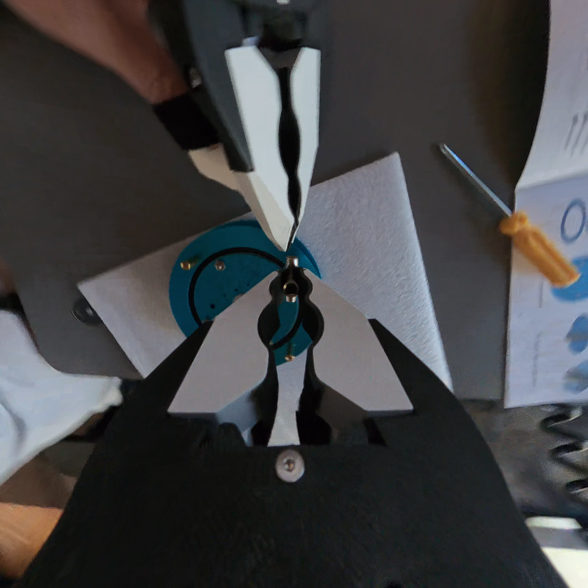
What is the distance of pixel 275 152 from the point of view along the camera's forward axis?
0.397 ft

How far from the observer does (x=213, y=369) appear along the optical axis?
75 millimetres

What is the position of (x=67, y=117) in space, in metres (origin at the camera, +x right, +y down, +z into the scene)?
(-0.161, -0.126, 0.176)

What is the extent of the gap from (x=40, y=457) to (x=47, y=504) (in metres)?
0.453

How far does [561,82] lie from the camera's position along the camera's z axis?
0.144 meters

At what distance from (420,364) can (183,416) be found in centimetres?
7.0

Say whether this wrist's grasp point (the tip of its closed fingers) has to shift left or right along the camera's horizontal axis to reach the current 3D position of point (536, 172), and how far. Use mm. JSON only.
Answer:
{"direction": "right", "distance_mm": 171}

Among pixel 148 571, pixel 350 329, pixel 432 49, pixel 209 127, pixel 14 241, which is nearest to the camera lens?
pixel 148 571

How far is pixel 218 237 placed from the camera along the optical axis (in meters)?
0.174

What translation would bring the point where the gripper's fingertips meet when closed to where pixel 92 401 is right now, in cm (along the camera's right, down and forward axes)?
(-27.4, 16.1, 18.5)

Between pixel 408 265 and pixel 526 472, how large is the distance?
1750mm

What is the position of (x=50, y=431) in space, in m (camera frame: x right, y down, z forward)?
(-0.297, 0.168, 0.302)

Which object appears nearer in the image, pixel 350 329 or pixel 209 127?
pixel 350 329

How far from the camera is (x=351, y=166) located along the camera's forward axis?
0.181 metres

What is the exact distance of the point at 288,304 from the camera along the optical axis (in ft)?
0.623

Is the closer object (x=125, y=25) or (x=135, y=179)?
(x=125, y=25)

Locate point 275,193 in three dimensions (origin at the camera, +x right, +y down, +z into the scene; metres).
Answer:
(-0.010, -0.053, 0.130)

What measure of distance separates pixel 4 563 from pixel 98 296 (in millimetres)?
3341

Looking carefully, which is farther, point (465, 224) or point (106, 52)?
point (465, 224)

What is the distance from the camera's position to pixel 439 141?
17.3 centimetres

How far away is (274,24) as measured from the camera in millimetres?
107

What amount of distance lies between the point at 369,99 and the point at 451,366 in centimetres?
23.5

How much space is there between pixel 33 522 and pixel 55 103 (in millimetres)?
2781

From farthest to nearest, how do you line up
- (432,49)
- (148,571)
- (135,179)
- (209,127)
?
(135,179) > (432,49) > (209,127) > (148,571)

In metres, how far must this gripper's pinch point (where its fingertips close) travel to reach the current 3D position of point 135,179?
0.145

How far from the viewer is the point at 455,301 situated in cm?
21.4

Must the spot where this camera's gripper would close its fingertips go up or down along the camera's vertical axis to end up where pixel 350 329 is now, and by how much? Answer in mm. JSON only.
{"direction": "down", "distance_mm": 26}
